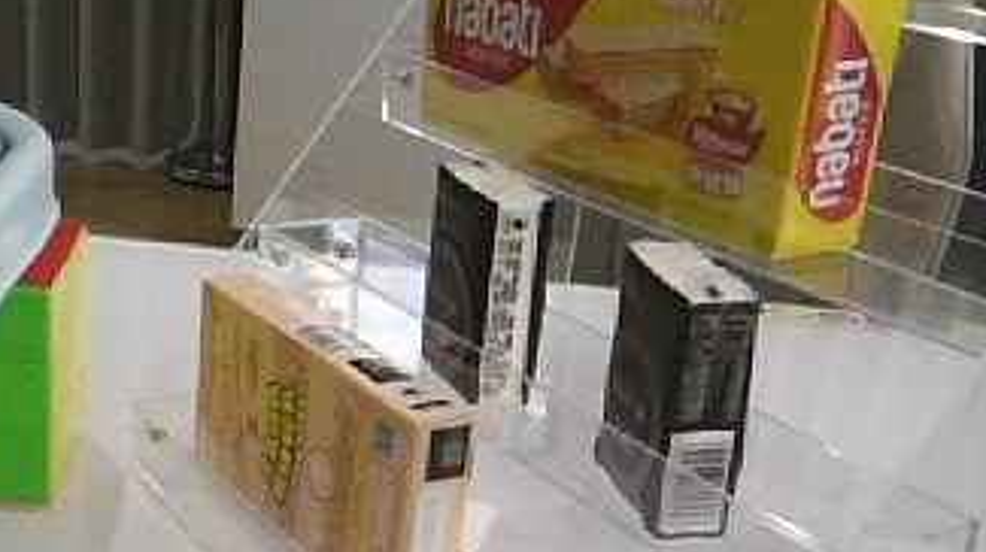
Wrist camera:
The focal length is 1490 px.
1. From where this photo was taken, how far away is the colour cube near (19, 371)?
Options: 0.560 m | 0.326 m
0.560 m
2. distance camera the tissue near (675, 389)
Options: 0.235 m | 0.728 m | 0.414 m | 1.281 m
0.414 m
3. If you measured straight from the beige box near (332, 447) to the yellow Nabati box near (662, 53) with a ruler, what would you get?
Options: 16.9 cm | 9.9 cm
16.9 cm
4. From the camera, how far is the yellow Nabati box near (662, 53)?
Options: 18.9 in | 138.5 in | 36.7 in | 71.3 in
18.9 in
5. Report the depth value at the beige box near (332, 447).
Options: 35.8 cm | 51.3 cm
51.3 cm
